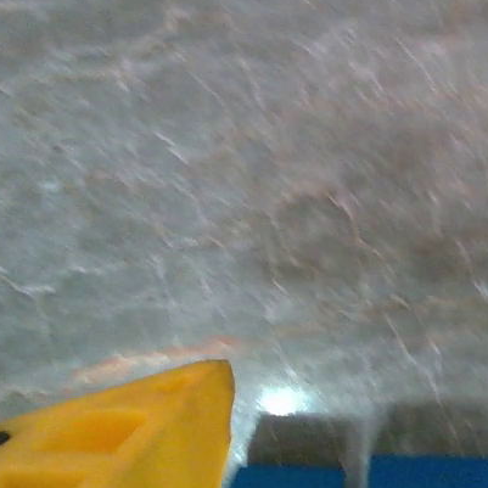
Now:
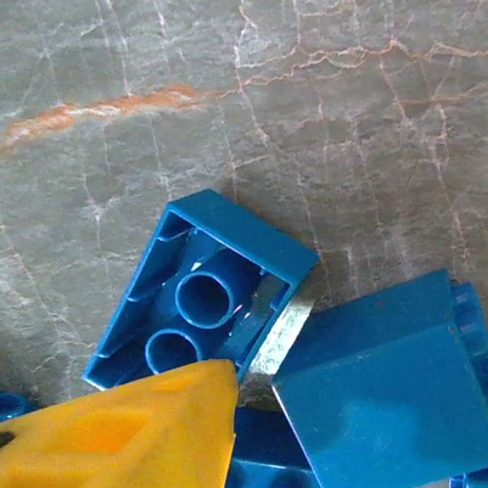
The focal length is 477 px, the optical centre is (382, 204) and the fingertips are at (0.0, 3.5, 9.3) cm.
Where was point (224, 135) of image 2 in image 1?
[261, 377]
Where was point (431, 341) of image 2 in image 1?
out of view
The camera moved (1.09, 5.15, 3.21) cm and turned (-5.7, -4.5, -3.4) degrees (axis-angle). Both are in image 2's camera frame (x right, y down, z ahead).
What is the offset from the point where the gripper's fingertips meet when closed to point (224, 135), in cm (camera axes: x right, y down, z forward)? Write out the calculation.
In image 1: (261, 377)
Lens distortion: small
Without the rotation = (261, 377) rotated by (5.7, 4.5, 3.4) degrees = (295, 317)
Parallax in y = 317 - 135 = 182 px
Pixels from centre = 317 - 204 = 113 px
Depth = (focal length · move down - pixels from centre · move ahead) / parallax = (477 · 5.15 - 113 · 3.21) / 182 = (2456.55 - 362.73) / 182 = 2093.82 / 182 = 11.5 cm
Right of the camera = (x - centre x) · depth / focal length = (224 - 382) · 11.5 / 477 = -3.8 cm
Down from the camera = (y - centre y) · depth / focal length = (135 - 204) · 11.5 / 477 = -1.7 cm
Offset = (right, down, depth) - fingertips = (-3.8, -1.7, 11.5) - (0.0, 3.5, 9.3) = (-3.8, -5.2, 2.2) cm
Between the fingers? no
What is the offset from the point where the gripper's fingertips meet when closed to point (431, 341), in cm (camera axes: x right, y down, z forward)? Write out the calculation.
In image 1: out of view, so can't triangulate
Estimated depth ≈ 8.9 cm
Right of the camera = (x - centre x) · depth / focal length = (431 - 382) · 8.9 / 477 = 0.9 cm
Down from the camera = (y - centre y) · depth / focal length = (341 - 204) · 8.9 / 477 = 2.6 cm
Offset = (right, down, depth) - fingertips = (0.9, 2.6, 8.9) - (0.0, 3.5, 9.3) = (0.9, -0.9, -0.4) cm
Between the fingers? maybe
